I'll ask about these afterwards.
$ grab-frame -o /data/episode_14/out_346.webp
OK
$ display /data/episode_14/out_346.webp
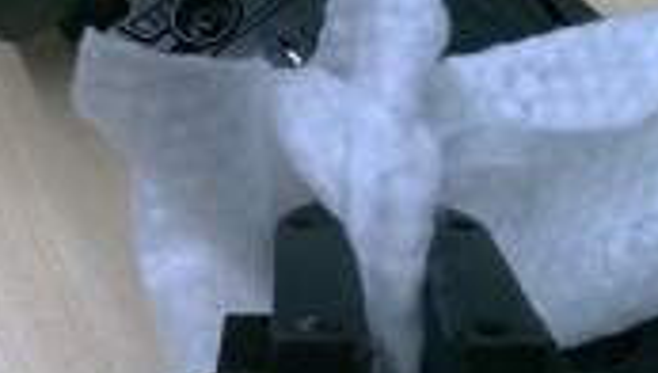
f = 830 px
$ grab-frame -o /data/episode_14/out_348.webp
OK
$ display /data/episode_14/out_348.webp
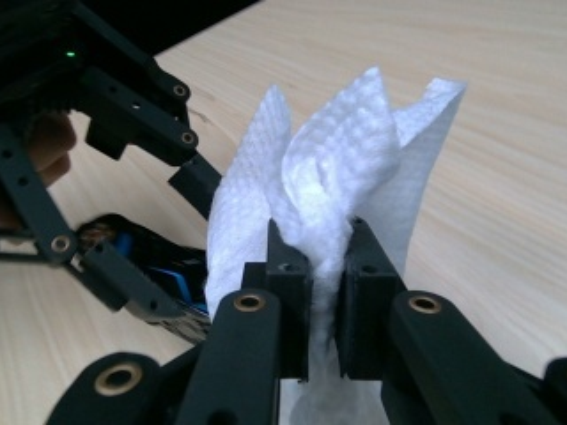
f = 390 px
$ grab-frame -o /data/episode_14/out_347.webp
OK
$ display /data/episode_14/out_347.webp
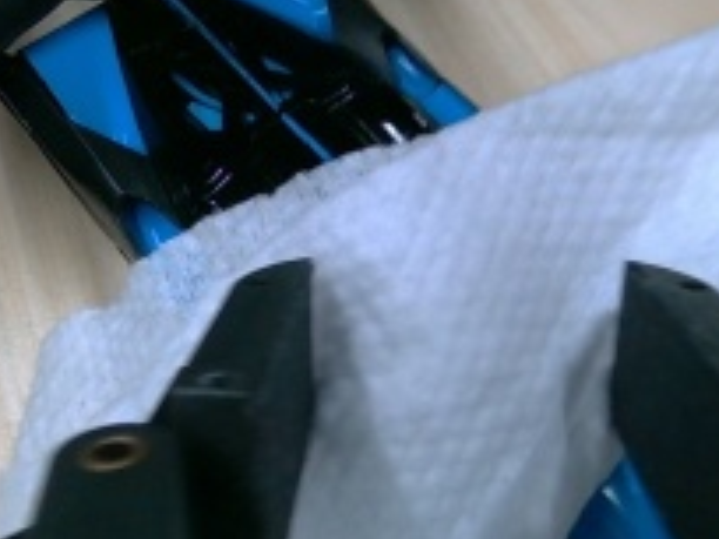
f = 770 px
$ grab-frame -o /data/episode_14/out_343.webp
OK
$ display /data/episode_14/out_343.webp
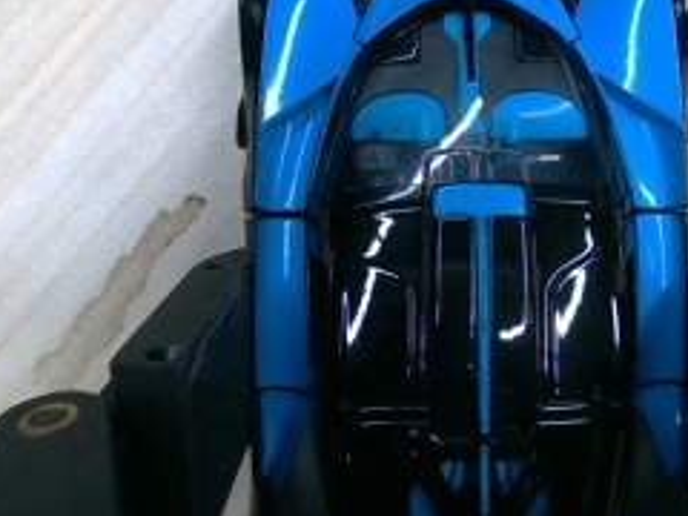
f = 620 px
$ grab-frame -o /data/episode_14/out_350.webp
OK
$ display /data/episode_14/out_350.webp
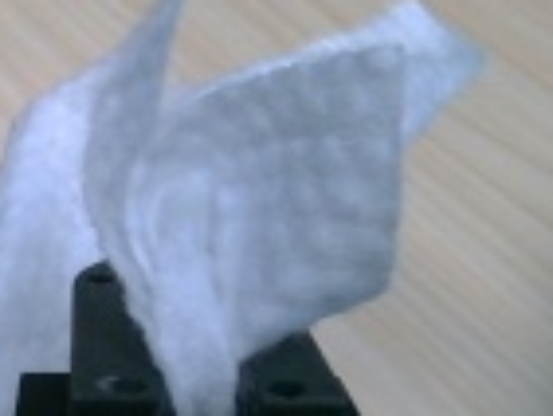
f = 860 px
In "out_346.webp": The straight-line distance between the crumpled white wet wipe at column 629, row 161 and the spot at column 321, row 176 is 1.5 inches.
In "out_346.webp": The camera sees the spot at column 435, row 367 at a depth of 3.2 inches.
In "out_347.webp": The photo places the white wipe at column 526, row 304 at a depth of 3.6 inches.
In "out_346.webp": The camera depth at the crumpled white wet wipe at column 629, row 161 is 4.1 inches.
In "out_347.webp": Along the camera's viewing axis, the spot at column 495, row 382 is 3.4 inches out.
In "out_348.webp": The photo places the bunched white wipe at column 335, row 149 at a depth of 3.7 inches.
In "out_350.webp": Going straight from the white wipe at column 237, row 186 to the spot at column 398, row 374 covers 5.3 inches.
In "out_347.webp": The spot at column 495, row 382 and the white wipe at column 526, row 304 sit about 0.4 inches from each other.
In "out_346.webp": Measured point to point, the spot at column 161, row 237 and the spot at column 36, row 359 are 1.5 inches apart.
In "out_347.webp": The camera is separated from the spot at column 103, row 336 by 4.2 inches.
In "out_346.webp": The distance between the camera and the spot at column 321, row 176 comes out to 3.9 inches.
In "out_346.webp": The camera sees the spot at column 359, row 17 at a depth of 4.5 inches.
